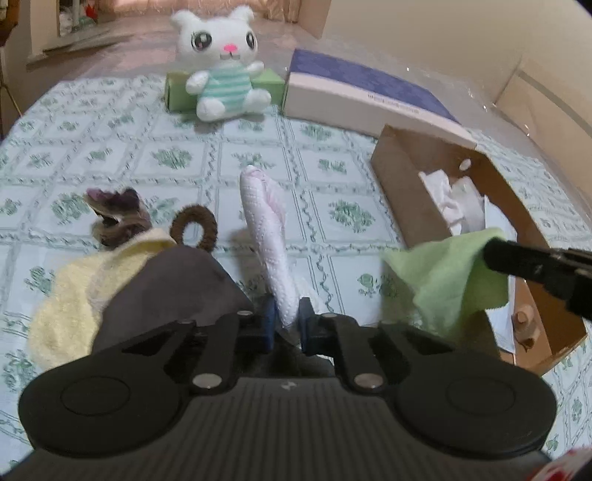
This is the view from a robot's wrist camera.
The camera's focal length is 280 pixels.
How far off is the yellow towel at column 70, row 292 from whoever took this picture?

0.147 meters

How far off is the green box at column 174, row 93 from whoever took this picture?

0.347 meters

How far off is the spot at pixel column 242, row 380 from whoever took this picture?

0.061 meters

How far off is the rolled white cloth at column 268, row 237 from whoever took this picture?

0.152 meters

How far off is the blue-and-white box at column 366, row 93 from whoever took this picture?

0.408 meters

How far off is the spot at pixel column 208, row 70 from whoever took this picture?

0.310 meters

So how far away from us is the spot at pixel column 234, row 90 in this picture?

0.339 meters

